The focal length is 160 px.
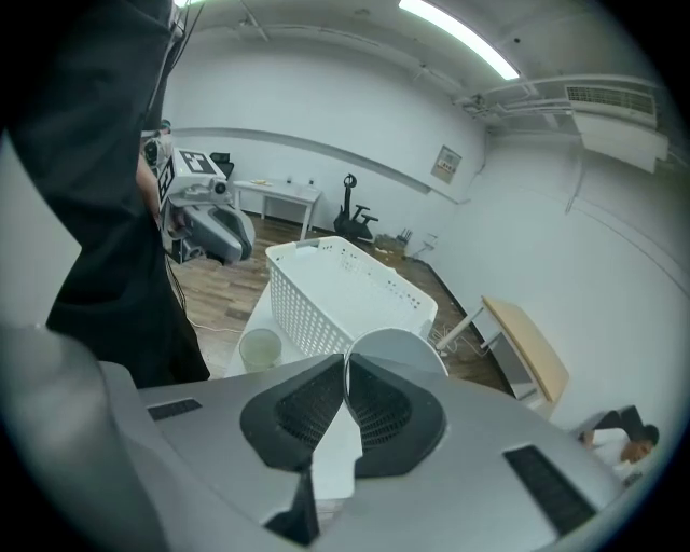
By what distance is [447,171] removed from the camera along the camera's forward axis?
7.539ft

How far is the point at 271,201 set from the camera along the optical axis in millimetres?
2599

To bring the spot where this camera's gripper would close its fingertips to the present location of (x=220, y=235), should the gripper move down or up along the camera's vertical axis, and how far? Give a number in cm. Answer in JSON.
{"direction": "up", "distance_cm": 10.0}

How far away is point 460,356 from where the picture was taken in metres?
1.557

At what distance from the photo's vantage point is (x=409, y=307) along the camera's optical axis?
0.419 metres

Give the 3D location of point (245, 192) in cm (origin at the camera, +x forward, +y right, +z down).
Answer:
(245.1, -179.8, -148.5)

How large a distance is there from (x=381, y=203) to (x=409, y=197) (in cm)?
52.0

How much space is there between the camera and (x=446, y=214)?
2782 mm

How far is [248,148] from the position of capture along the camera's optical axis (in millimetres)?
2026

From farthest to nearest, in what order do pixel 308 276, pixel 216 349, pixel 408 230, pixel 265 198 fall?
pixel 408 230, pixel 265 198, pixel 216 349, pixel 308 276

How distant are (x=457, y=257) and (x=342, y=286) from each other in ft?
9.592

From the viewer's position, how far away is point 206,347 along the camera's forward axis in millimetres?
901

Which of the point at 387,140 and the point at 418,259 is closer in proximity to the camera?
the point at 387,140

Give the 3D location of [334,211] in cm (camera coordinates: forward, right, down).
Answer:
(277.7, -20.6, -113.4)

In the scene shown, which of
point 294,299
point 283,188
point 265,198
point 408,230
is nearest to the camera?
point 294,299

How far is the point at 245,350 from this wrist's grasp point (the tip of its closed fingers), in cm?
25.5

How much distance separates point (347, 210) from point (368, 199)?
0.709 meters

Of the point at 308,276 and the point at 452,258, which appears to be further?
the point at 452,258

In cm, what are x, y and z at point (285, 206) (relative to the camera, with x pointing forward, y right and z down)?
(267.6, -108.7, -123.4)

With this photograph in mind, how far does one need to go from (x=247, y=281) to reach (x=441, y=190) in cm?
330.3

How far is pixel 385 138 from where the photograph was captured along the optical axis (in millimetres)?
2029

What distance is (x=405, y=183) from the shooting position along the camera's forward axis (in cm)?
249.8

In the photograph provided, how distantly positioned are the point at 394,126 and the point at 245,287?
2.965m

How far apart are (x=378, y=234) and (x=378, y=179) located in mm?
1001

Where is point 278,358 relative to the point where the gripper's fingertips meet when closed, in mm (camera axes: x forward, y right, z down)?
(173, -122, 105)

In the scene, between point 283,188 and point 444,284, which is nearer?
point 283,188

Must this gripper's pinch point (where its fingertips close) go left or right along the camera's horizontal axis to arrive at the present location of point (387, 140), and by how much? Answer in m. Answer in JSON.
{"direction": "right", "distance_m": 0.639}
